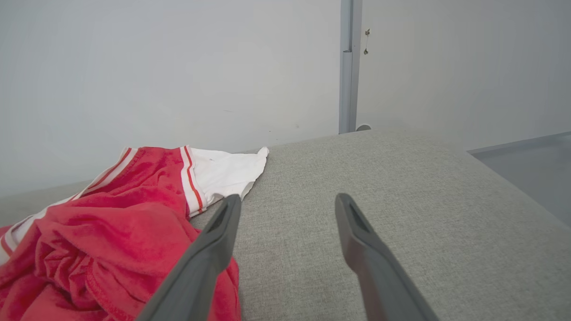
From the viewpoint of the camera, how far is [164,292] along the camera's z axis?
0.204ft

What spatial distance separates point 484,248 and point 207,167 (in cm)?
31.0

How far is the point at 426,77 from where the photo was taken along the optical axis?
567 millimetres

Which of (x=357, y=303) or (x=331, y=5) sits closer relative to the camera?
(x=357, y=303)

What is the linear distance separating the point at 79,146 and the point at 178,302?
0.57m

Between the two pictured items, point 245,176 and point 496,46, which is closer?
point 245,176

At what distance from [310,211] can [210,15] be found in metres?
0.37

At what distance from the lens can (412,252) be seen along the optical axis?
0.20 m

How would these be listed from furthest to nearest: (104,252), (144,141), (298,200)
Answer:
(144,141)
(298,200)
(104,252)

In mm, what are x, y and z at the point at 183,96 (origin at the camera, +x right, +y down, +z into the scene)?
(-200, -125, 450)

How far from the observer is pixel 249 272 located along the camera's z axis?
0.19 metres

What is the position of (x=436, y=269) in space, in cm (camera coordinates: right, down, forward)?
(11.9, 8.6, 18.2)

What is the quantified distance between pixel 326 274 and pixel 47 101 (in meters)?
0.57

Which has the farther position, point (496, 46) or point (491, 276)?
point (496, 46)

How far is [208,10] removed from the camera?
39.0cm

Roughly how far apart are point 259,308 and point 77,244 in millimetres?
134

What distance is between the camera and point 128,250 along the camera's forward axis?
15.4 cm

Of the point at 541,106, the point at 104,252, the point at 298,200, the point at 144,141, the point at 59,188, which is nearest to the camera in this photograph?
the point at 104,252

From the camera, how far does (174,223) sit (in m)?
0.18

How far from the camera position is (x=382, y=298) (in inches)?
2.41

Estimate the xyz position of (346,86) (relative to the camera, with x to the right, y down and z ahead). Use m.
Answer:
(0.139, -0.169, 0.533)

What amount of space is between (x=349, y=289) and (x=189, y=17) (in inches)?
17.96

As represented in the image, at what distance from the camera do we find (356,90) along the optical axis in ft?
1.79
